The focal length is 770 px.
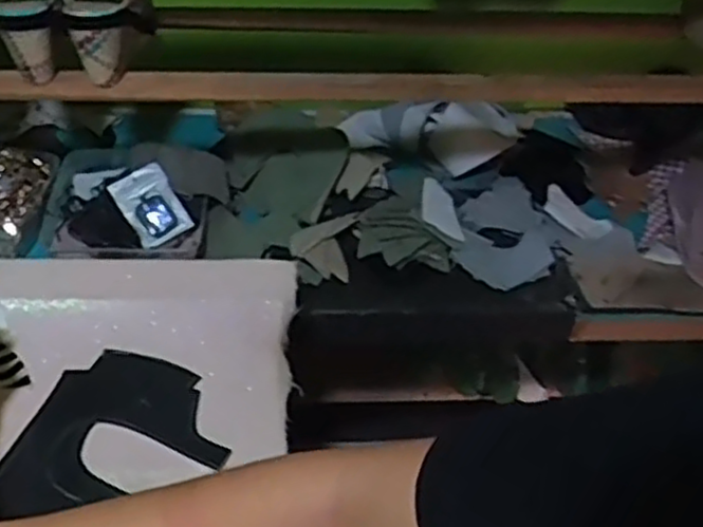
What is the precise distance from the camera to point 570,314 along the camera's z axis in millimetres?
985

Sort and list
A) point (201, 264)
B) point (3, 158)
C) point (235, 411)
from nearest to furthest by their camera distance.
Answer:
point (235, 411)
point (201, 264)
point (3, 158)

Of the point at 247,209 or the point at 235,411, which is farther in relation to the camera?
the point at 247,209

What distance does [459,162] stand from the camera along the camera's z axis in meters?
1.17

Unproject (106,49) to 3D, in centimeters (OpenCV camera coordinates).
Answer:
(-25.8, -22.6, 78.6)

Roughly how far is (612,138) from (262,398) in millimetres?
760

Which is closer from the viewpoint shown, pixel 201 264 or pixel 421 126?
pixel 201 264

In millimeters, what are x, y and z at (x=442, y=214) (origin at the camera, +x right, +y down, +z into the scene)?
(122, -66, 1050)

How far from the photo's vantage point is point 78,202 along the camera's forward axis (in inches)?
39.10

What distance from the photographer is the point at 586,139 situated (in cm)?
122.0

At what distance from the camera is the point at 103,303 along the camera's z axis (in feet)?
2.48

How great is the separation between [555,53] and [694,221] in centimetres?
29.4

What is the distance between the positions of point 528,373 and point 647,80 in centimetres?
59.7

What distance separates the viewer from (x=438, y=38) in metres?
1.04

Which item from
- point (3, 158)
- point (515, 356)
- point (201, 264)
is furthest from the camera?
point (515, 356)

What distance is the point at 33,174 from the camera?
38.75 inches

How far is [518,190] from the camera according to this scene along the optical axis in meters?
1.11

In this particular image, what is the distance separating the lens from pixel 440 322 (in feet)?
3.21

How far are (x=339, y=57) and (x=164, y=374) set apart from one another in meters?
0.57

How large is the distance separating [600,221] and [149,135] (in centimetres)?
69.1

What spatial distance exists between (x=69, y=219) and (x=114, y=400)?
344 millimetres

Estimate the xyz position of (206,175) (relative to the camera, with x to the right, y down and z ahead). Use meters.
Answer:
(-0.200, -0.121, 1.047)

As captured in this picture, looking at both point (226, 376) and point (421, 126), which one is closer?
point (226, 376)
